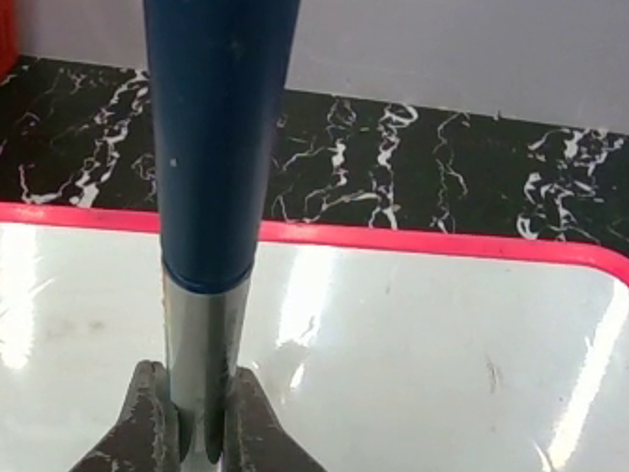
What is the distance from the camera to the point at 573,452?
0.194m

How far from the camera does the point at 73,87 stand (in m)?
0.613

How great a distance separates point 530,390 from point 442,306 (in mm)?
32

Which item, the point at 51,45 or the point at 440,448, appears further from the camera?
the point at 51,45

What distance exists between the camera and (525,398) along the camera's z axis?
199mm

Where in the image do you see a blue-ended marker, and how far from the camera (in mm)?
(219, 81), 57 mm

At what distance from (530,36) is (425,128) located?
96 millimetres

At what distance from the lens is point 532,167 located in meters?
0.559

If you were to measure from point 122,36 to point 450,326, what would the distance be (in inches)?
19.95

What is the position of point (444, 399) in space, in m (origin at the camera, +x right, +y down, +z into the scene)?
(0.034, 0.044, 0.200)

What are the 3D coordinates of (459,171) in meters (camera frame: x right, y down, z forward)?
(0.102, -0.045, 0.550)

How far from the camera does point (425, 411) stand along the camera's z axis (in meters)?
0.200

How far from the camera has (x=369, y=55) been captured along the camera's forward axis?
0.598 m

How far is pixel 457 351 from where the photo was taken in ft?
0.668

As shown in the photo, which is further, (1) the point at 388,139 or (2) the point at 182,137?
(1) the point at 388,139

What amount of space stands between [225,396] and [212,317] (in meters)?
0.029

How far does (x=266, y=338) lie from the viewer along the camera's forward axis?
208 millimetres

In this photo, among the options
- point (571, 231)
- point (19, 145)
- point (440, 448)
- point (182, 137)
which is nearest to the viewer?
point (182, 137)
